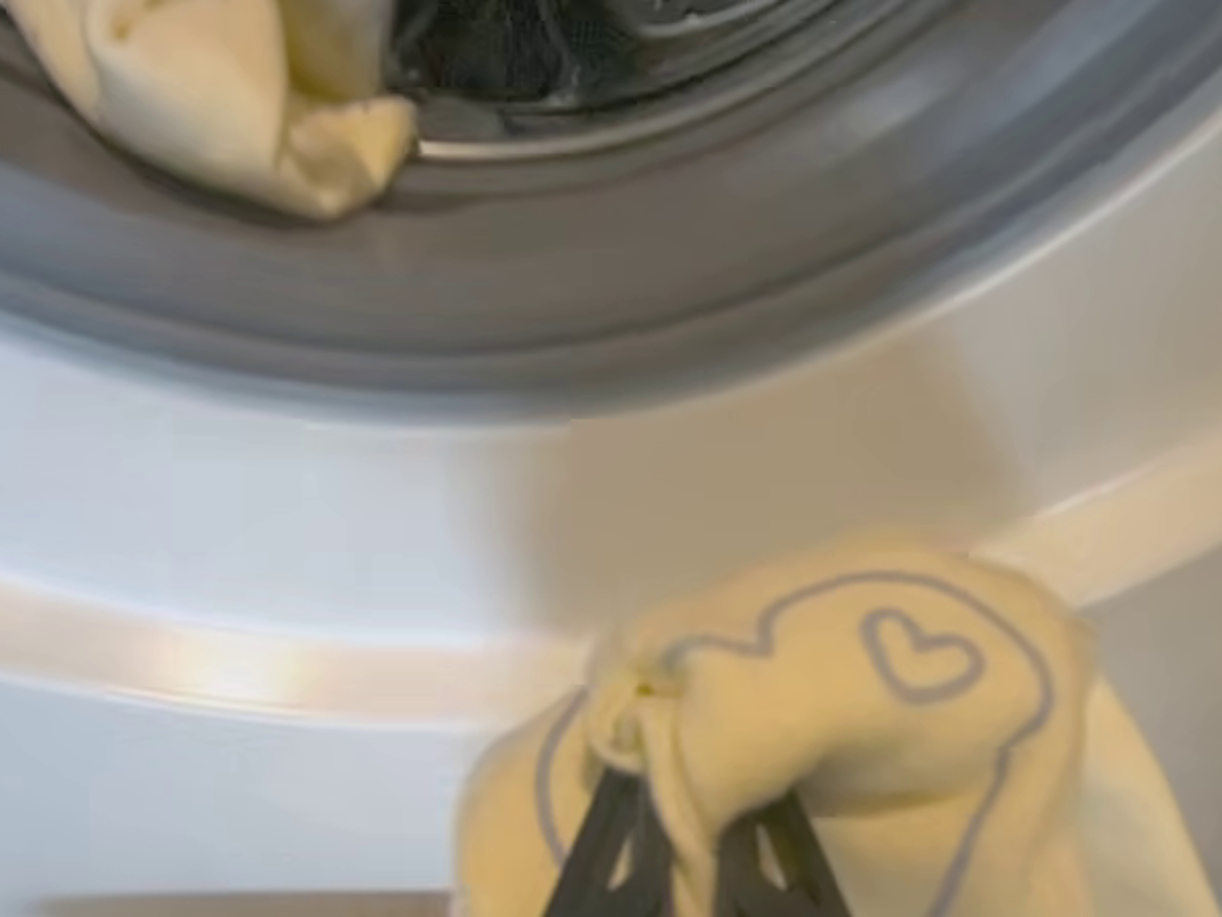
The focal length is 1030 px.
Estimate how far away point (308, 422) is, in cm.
20.0
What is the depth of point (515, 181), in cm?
18.6
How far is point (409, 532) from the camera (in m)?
0.223
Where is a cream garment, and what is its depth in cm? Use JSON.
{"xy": [200, 5], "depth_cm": 19.1}
